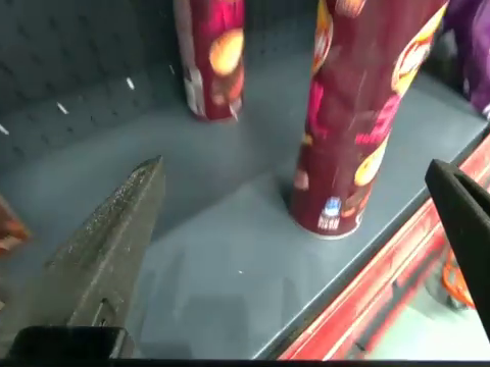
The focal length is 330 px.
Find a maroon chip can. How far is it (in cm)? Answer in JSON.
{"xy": [207, 18], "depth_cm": 29.6}
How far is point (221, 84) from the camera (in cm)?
33.6
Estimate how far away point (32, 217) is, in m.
0.266
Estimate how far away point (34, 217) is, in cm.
26.6
